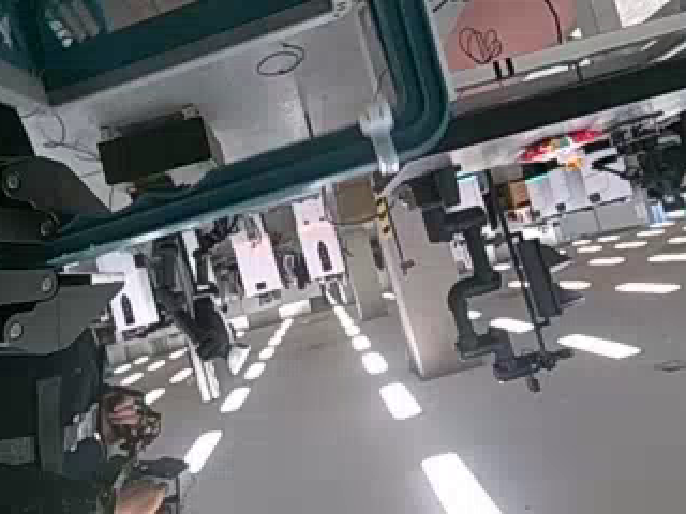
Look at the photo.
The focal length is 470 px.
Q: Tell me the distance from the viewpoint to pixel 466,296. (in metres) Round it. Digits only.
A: 1.7
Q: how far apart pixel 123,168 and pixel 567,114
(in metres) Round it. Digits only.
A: 2.0
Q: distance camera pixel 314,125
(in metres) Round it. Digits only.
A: 3.4
